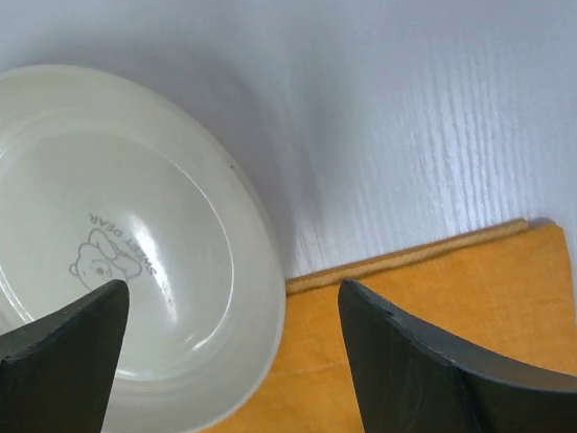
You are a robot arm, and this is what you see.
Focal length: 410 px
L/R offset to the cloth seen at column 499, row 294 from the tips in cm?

12.0 cm to the right

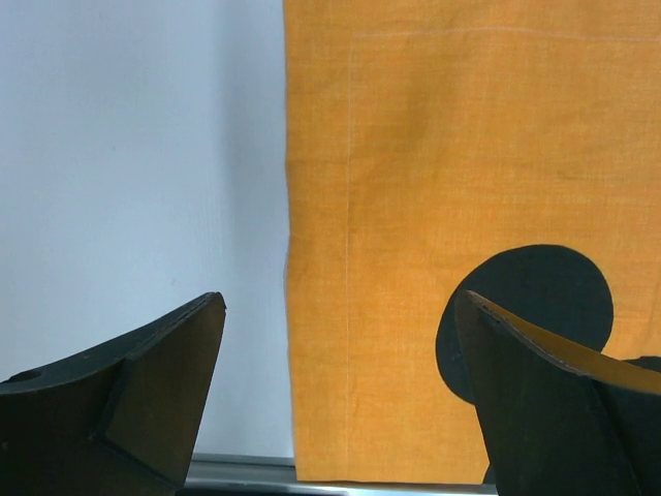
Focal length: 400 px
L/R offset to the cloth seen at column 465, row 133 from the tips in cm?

8.7 cm to the right

